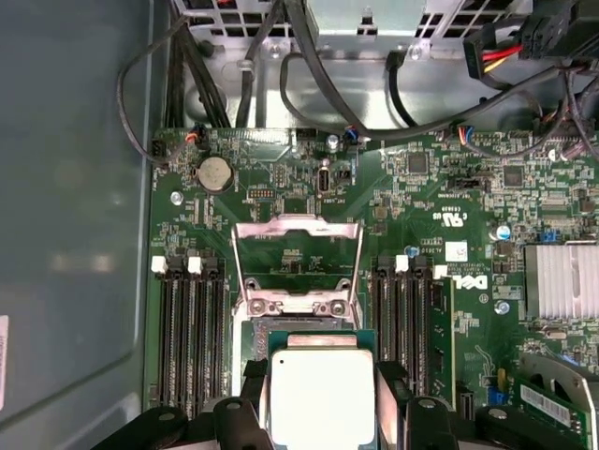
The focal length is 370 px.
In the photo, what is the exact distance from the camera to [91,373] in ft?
0.551

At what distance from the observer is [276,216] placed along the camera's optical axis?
0.227 m

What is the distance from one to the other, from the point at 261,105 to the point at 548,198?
7.43 inches

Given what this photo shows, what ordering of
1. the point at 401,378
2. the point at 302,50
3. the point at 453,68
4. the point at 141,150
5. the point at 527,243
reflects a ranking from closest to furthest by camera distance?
the point at 401,378 < the point at 302,50 < the point at 141,150 < the point at 527,243 < the point at 453,68

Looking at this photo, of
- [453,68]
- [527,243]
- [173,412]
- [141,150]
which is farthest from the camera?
[453,68]

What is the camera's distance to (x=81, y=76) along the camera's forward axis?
15.5 cm

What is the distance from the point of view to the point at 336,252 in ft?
0.727

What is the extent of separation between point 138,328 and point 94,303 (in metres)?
0.049

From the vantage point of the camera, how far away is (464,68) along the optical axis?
244 millimetres

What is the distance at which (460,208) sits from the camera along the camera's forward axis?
0.223 metres

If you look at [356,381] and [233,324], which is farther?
[233,324]

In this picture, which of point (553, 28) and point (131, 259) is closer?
point (553, 28)

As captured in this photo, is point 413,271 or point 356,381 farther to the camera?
point 413,271

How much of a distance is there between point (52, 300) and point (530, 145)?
0.264 m

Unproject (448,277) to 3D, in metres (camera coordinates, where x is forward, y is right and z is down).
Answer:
(0.189, 0.077, 0.024)

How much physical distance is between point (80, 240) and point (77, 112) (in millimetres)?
54

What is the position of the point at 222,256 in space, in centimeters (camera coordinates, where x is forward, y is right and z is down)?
(22.2, -4.6, 1.6)

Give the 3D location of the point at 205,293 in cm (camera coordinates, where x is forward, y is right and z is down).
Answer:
(21.8, -5.6, 3.7)

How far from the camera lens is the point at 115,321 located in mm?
189

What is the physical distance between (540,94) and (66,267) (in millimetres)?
277

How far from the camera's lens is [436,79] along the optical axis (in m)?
0.244

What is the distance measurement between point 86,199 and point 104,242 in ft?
0.084

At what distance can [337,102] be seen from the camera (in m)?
0.181
